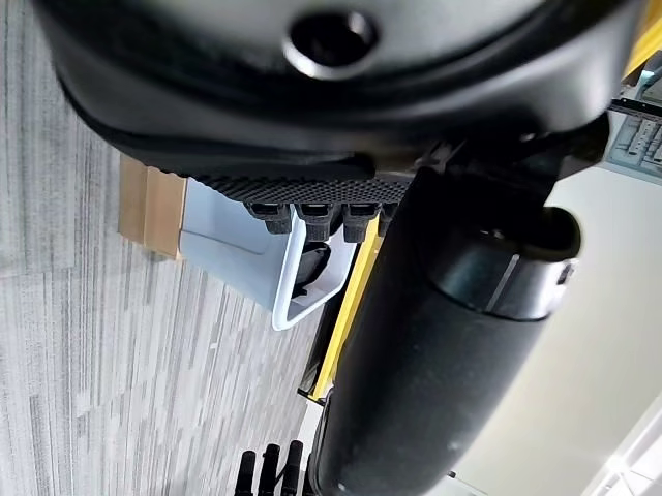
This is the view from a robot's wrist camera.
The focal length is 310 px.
What is the distance between pixel [215, 342] and pixel [201, 307], measured point to point? [centimetres] Roughly is fine.
=> Around 21 cm.
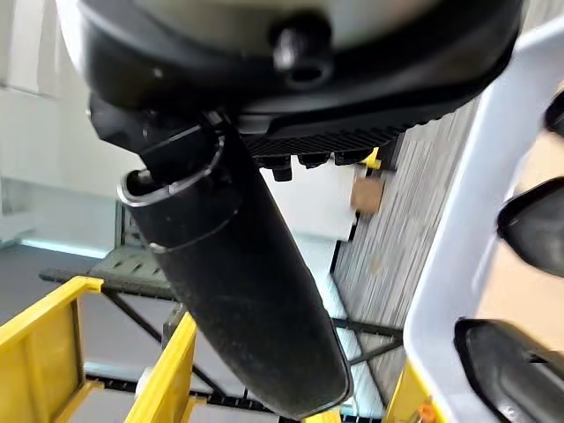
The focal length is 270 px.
What is the distance between pixel [486, 350] and pixel [200, 262], measured point to point? [centimetres] Roughly is fine.
=> Around 46 cm.
